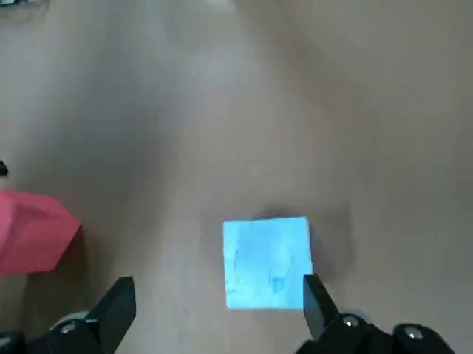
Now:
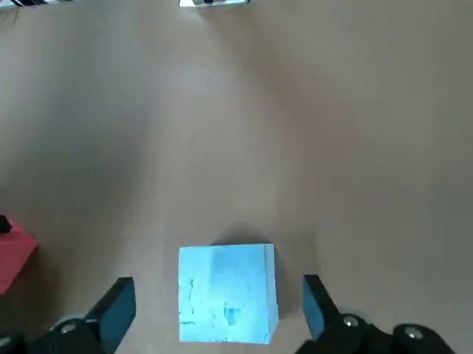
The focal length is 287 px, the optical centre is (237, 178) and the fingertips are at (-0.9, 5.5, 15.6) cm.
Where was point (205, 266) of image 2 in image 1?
[248, 239]
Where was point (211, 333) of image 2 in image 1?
[257, 300]
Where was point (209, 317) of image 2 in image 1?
[254, 286]
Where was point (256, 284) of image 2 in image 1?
[297, 254]
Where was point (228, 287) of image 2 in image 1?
[271, 259]
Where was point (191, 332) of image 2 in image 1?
[237, 300]
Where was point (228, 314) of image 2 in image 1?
[272, 283]
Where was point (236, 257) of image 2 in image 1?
[276, 230]
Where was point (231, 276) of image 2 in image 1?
[273, 247]
